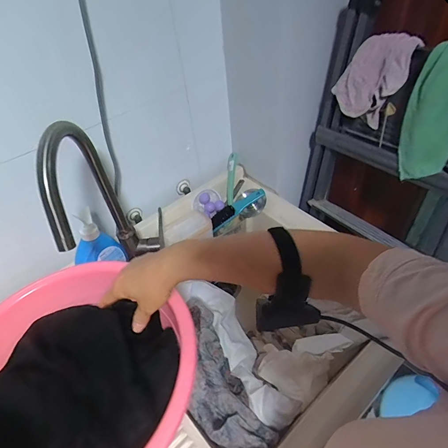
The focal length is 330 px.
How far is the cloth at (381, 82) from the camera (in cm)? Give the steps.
Edges: (400, 33), (349, 117)
Physical size ~ 19.2 cm
Apparent size = sqrt((400 - 349)**2 + (117 - 33)**2) = 98 px
Depth = focal length * physical size / apparent size = 330 * 19.2 / 98 = 64.7 cm
